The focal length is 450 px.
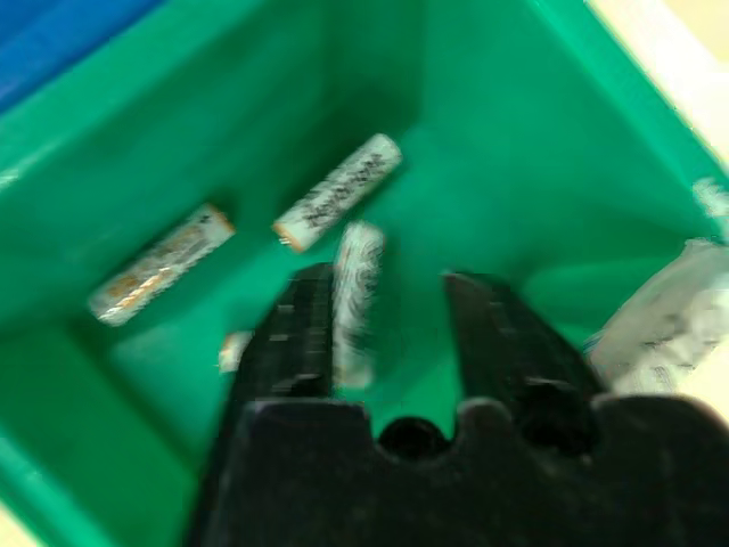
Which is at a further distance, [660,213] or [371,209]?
[371,209]

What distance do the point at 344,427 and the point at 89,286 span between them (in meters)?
0.124

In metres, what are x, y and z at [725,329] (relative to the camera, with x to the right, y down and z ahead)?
(0.066, 0.010, 0.079)

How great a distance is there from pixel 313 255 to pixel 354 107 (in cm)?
5.3

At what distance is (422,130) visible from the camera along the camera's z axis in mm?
161

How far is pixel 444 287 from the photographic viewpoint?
0.110 meters

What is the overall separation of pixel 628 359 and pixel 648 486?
0.125ft

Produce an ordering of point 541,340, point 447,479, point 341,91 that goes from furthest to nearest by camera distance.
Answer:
1. point 341,91
2. point 541,340
3. point 447,479

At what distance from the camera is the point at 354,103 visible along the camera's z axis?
153mm

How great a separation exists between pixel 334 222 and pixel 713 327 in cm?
10.5

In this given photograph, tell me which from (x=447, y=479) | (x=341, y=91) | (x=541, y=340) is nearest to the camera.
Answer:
(x=447, y=479)

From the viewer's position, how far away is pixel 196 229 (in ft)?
0.485

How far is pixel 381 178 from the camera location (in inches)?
6.09

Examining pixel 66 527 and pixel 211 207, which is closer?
pixel 66 527

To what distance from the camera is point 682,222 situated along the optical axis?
0.313ft

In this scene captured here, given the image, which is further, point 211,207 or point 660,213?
point 211,207

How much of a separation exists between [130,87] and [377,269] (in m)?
0.095

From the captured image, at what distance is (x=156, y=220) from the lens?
14.0 cm

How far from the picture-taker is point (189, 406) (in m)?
0.156

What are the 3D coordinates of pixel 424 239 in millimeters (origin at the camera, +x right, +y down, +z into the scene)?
(24, -12, 162)

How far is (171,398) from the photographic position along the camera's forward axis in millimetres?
155

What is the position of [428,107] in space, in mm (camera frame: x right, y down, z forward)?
(23, -55, 150)

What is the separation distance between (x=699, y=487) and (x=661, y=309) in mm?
44
